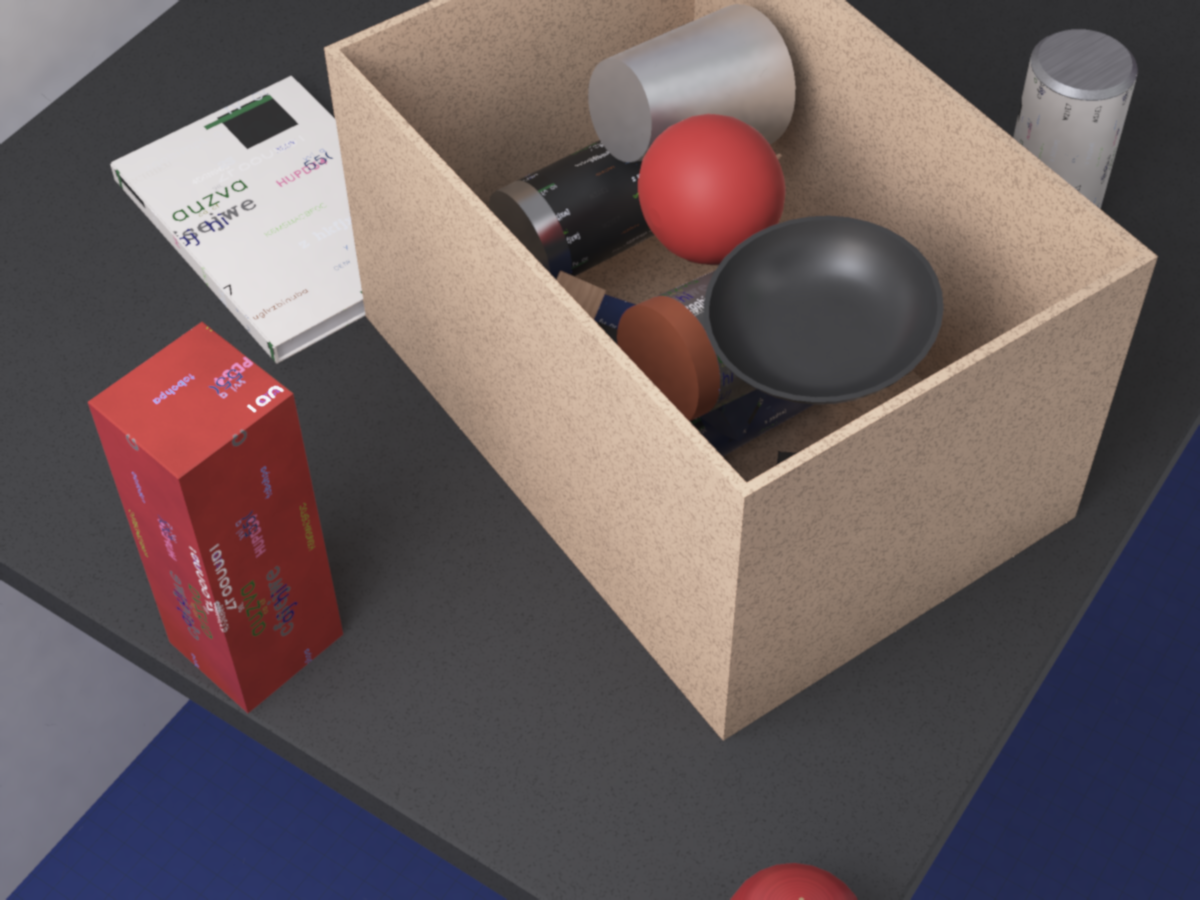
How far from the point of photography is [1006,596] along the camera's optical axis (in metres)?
1.094

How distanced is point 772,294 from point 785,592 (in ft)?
0.544

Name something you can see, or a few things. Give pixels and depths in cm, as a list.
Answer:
- cup (694, 81): 108.5 cm
- box (222, 512): 92.4 cm

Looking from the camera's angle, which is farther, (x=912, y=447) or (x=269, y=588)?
(x=269, y=588)

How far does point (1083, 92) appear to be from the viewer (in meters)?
1.179

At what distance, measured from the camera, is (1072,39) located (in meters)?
1.208

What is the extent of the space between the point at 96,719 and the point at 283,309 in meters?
0.783

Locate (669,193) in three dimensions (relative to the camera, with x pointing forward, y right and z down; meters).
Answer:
(1.026, 0.037, -0.138)

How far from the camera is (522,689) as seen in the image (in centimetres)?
105.8

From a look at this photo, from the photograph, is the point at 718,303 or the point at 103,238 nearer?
the point at 718,303

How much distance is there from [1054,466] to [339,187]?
515 mm

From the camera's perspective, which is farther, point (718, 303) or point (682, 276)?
point (682, 276)

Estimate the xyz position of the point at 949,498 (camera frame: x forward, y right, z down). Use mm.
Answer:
(1002, 183, 25)

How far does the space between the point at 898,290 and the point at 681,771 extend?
28.1 centimetres

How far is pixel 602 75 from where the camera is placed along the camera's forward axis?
1100 mm

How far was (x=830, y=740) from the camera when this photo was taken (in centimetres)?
103.7

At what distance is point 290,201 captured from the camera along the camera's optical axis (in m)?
1.275

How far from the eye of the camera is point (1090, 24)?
140.4cm
